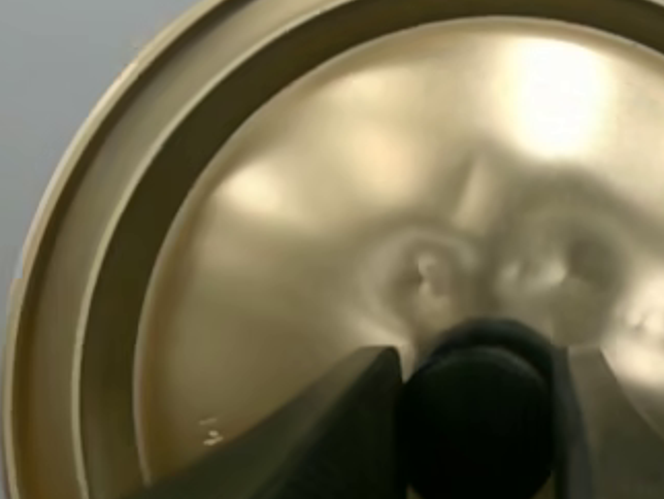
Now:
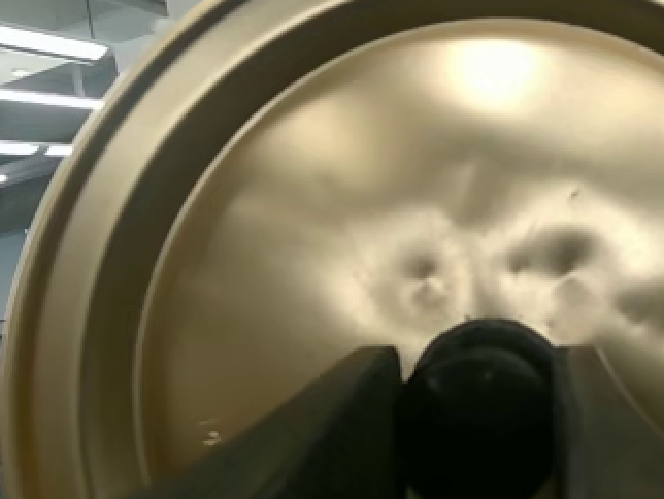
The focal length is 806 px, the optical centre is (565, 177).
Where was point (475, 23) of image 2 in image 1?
moved
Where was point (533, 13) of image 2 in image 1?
moved
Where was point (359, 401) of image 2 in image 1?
on the gripper
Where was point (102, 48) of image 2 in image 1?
out of view
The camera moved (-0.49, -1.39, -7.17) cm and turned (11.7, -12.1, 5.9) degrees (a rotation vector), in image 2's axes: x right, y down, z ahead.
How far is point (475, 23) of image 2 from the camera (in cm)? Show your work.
Match in image 1: it moved, so can't triangulate
Depth by eye ≈ 16.1 cm
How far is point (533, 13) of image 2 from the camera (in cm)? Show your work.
Match in image 1: it moved, so can't triangulate
Depth by eye ≈ 16.0 cm
